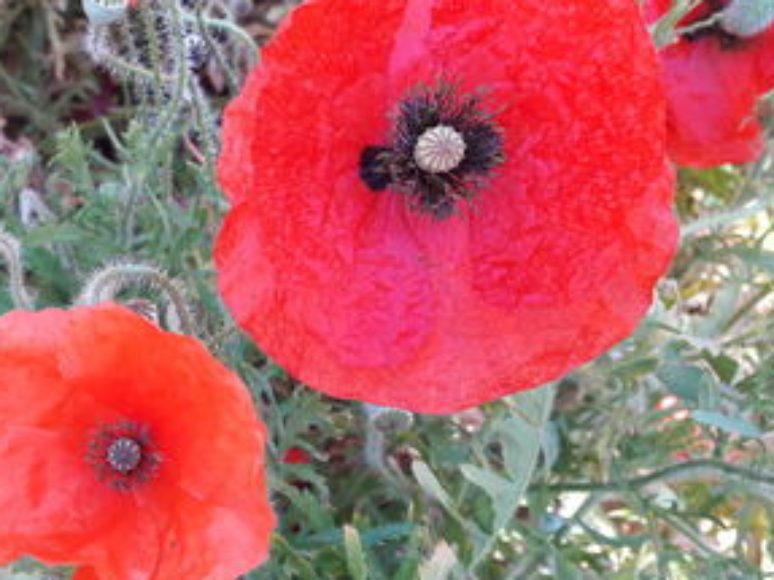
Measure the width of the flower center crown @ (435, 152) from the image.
The flower center crown @ (435, 152): about 21 mm.
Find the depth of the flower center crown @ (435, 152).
The depth is 309 mm.
